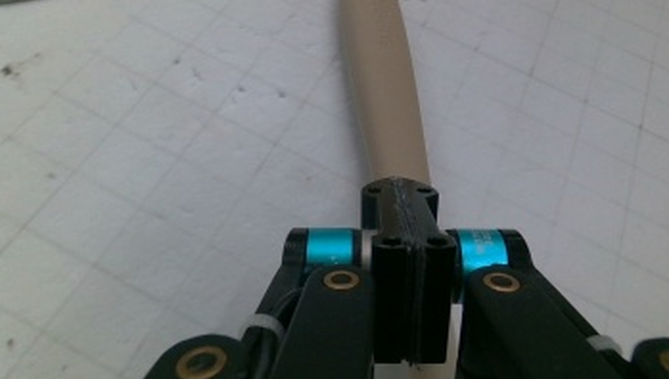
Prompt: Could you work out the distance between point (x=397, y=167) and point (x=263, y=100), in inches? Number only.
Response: 2.5

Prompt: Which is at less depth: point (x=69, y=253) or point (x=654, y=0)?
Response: point (x=69, y=253)

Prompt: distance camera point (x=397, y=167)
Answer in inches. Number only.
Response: 4.2

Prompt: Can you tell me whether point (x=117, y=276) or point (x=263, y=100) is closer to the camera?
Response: point (x=117, y=276)

